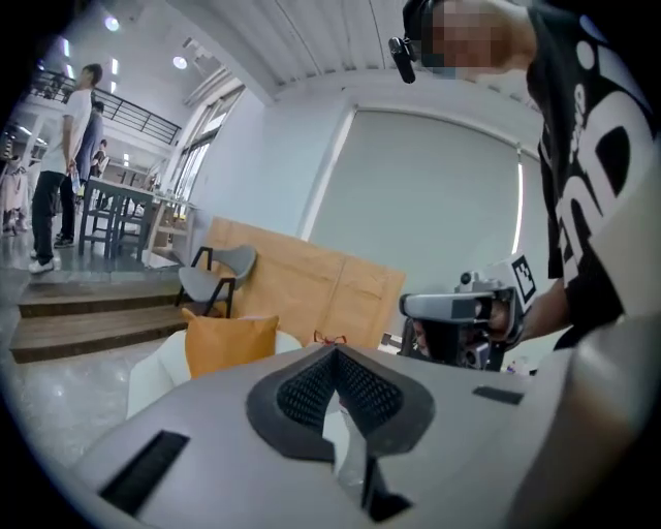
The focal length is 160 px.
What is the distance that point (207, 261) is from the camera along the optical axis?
48.77 inches

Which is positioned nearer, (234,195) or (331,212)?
(331,212)

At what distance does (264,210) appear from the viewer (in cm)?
135.4

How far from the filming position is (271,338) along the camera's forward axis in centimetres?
58.8

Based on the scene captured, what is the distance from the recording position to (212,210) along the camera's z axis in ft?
5.450

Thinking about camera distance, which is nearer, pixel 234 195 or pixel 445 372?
pixel 445 372

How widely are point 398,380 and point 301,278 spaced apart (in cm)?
112.6

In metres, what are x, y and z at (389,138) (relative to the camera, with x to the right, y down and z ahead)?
(0.544, -1.194, 1.183)

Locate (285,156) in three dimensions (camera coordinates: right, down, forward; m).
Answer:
(-0.457, -1.073, 1.318)

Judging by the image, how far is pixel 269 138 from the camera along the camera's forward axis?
1.414 m

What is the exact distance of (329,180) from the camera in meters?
1.343

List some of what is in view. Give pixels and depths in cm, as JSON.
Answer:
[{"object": "cushion", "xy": [228, 344], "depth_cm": 45.2}]

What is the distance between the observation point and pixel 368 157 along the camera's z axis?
1242mm

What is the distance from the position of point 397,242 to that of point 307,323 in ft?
3.071

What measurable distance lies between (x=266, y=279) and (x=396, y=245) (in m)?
1.084

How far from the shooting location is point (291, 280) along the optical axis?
3.874 ft

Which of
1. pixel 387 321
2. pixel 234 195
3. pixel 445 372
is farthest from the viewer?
pixel 234 195

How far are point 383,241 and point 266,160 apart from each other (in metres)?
1.440
